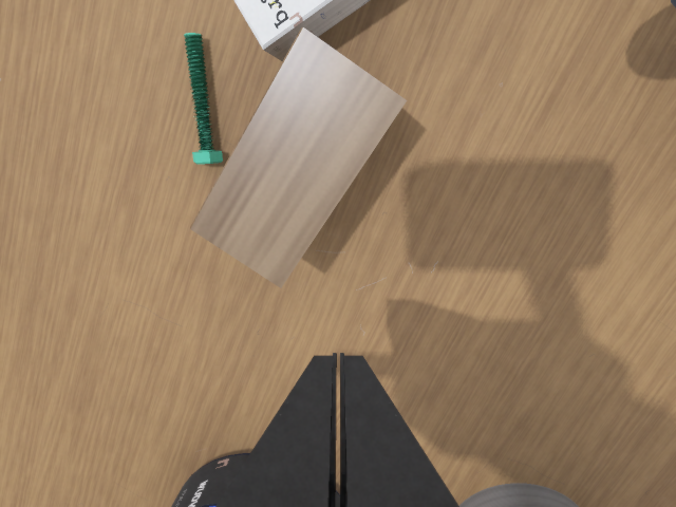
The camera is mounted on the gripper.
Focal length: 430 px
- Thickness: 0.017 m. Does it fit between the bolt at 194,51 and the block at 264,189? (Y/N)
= N
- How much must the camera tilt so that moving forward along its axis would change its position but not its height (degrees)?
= 72
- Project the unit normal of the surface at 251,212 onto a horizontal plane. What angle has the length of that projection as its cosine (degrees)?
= 90
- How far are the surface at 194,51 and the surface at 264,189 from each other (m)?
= 0.058
